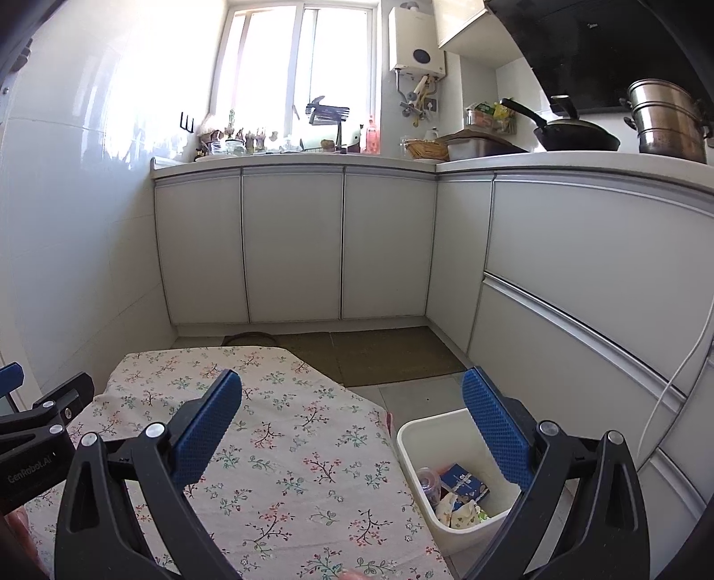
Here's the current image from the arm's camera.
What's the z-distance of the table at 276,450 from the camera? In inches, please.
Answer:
14.2 inches.
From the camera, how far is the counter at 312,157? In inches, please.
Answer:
37.5 inches.
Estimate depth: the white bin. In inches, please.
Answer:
16.4 inches.
